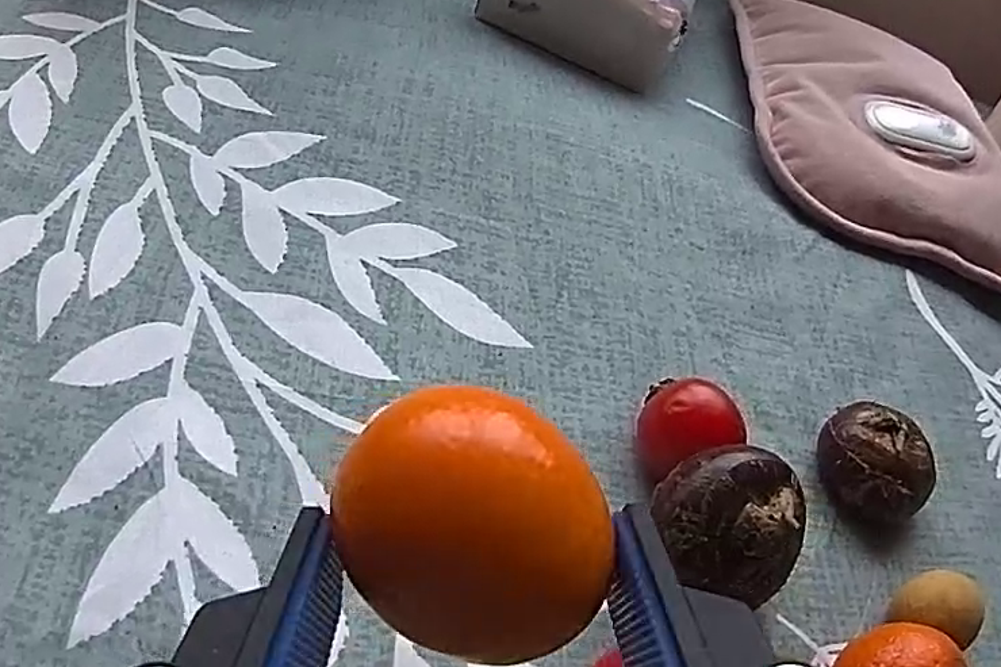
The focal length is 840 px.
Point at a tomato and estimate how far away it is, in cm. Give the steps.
Position in the image: (687, 414)
Edges: (636, 443), (732, 399)
Span in the image = √((732 − 636)² + (443 − 399)²) = 106 px
Real span ≈ 2.8 cm
Distance from the camera = focal length × real span ÷ span in the image = 840 × 2.8 ÷ 106 = 22.2 cm
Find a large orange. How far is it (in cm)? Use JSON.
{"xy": [470, 524], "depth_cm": 10.2}
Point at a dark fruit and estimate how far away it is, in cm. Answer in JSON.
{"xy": [733, 506], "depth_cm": 17.9}
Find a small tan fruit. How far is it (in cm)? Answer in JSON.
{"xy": [936, 597], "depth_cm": 18.8}
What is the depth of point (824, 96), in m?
0.367
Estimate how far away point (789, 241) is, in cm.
30.8
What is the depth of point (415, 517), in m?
0.102
